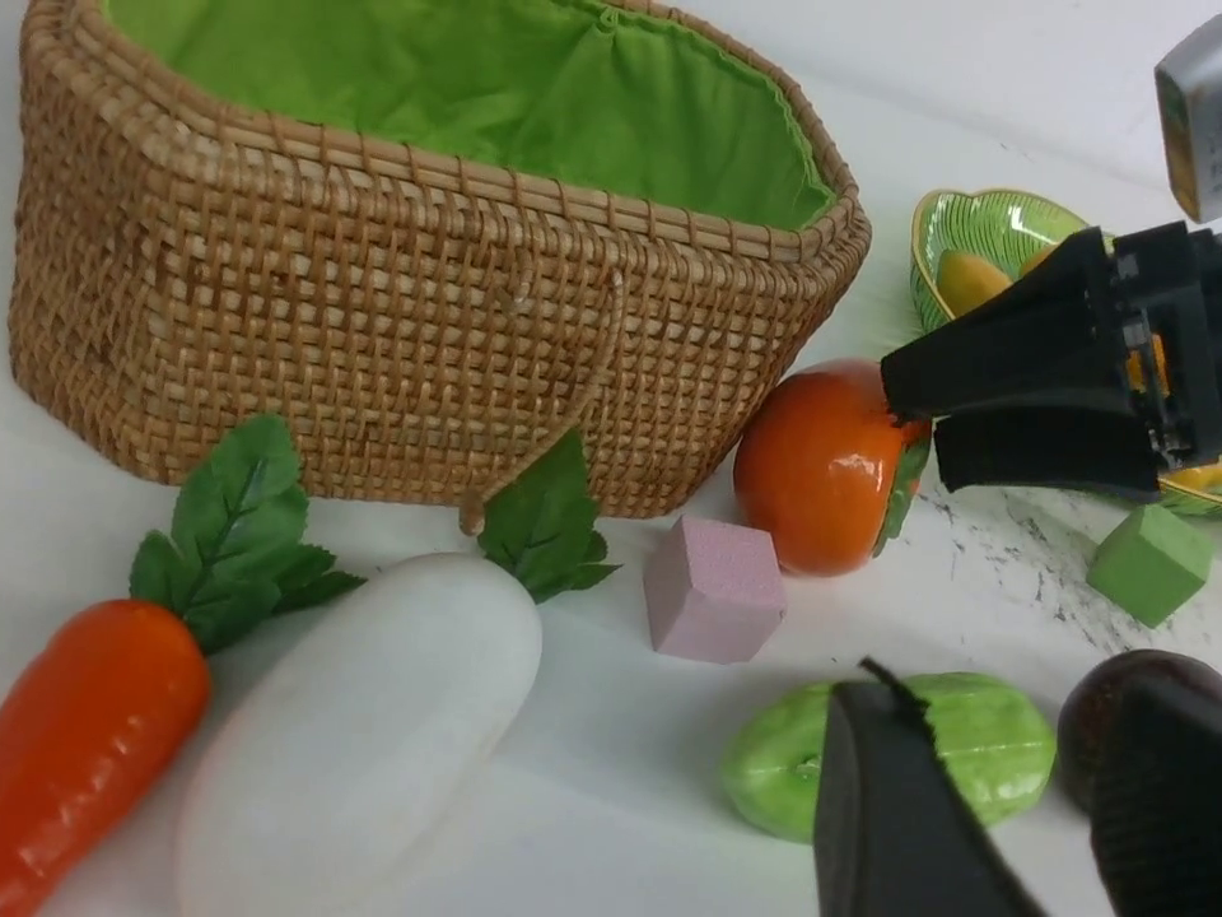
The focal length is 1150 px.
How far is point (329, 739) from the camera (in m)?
0.270
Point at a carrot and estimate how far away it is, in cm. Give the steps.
Location: (99, 715)
Edge pixels: (46, 645), (169, 766)
Span in pixels = √((169 - 46)² + (766 - 645)²) = 173 px
Real span ≈ 4.1 cm
Depth = focal length · real span / span in pixels = 1150 · 4.1 / 173 = 27.3 cm
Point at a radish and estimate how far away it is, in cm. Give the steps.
Location: (354, 743)
Edge pixels: (318, 622), (481, 765)
Span in pixels = √((481 - 318)² + (765 - 622)²) = 217 px
Real span ≈ 5.6 cm
Depth = focal length · real span / span in pixels = 1150 · 5.6 / 217 = 29.7 cm
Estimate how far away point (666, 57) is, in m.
0.426
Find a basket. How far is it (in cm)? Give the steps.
Location: (444, 303)
Edge pixels: (15, 248), (860, 263)
Span in pixels = √((860 - 15)² + (263 - 248)²) = 845 px
Real span ≈ 26.1 cm
Depth = focal length · real span / span in pixels = 1150 · 26.1 / 845 = 35.5 cm
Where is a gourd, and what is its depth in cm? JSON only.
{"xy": [993, 734], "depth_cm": 35.2}
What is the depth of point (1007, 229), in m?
0.652
